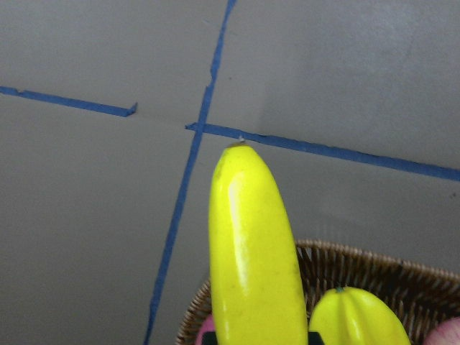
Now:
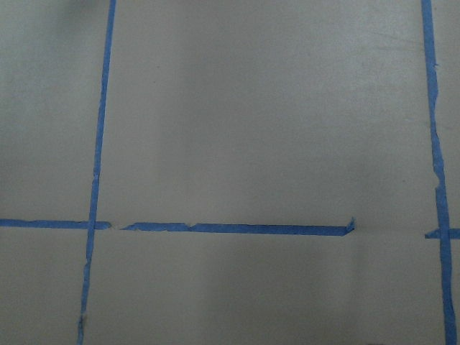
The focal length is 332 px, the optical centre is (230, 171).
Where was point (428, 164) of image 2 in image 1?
[207, 65]
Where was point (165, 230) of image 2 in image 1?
[1, 92]
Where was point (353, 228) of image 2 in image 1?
[134, 111]
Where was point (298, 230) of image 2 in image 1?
[94, 107]
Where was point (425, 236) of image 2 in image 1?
[185, 127]
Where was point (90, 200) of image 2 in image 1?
out of view
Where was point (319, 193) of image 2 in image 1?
[118, 78]
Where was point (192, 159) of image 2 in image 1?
[35, 35]
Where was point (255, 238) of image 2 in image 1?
[62, 109]
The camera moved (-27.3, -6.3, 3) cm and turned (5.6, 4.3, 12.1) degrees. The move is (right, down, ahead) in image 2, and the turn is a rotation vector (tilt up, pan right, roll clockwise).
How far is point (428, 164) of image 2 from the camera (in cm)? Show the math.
In image 1: (207, 65)
Lens distortion: small
Corrected for the turn = (207, 65) rotated by (-5.6, -4.3, -12.1) degrees = (165, 108)
Shift in x = 165 - 428 = -263 px
Pixels from centre = 165 - 230 = -65 px
Depth = (focal length * move right - pixels from centre * move ahead) / shift = (332 * (-27.3) - (-65) * 3) / (-263) = (-9063.6 - (-195)) / (-263) = -8868.6 / (-263) = 33.7 cm
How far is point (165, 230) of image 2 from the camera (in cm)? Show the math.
In image 1: (1, 92)
Lens distortion: small
Corrected for the turn = (1, 92) rotated by (-5.6, -4.3, -12.1) degrees = (-44, 176)
Shift in x = -44 - 165 = -209 px
Pixels from centre = -44 - 230 = -274 px
Depth = (focal length * move right - pixels from centre * move ahead) / shift = (332 * (-27.3) - (-274) * 3) / (-209) = (-9063.6 - (-822)) / (-209) = -8241.6 / (-209) = 39.4 cm
